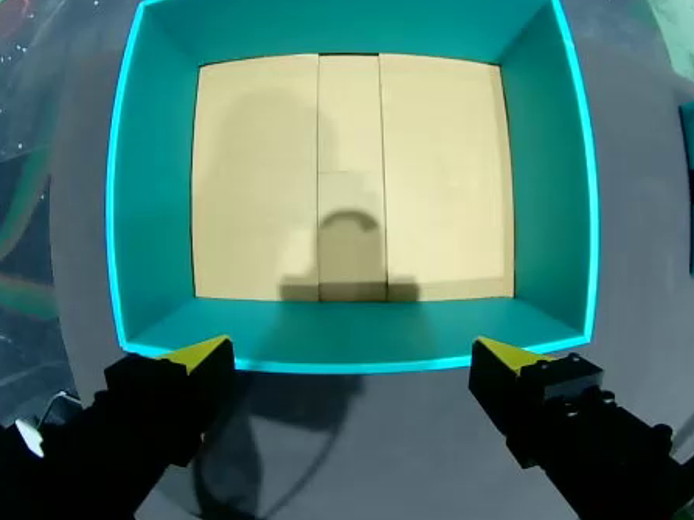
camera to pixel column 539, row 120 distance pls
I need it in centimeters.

24.9

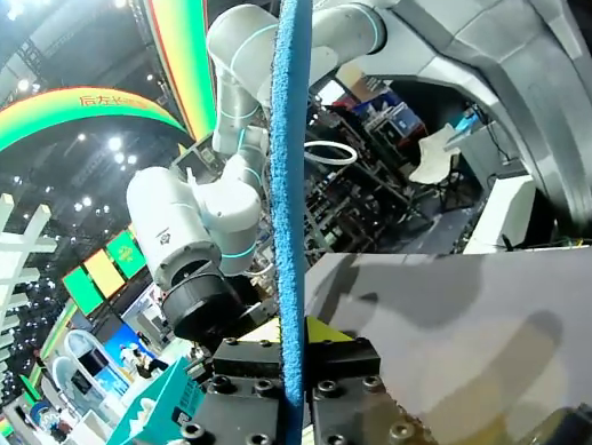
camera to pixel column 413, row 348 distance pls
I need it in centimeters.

25.9

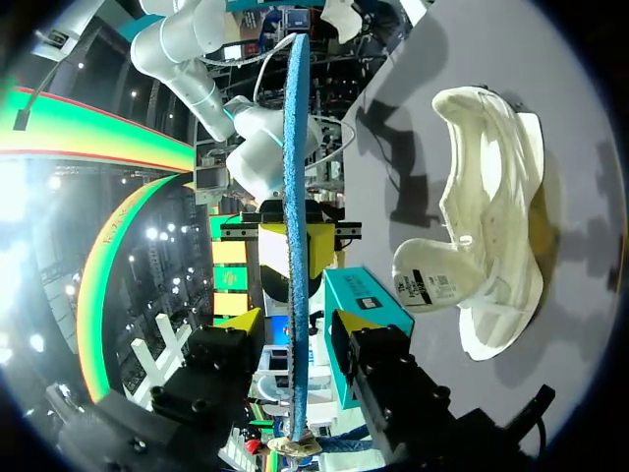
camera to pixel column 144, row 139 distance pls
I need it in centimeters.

332.5

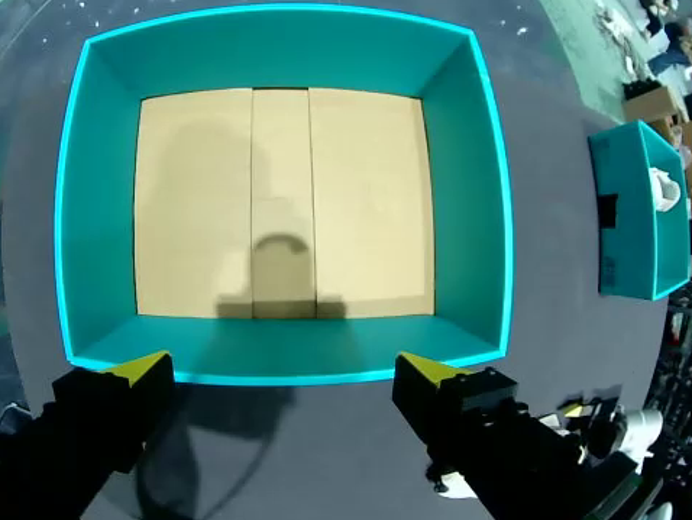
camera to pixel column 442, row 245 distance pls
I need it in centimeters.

34.4

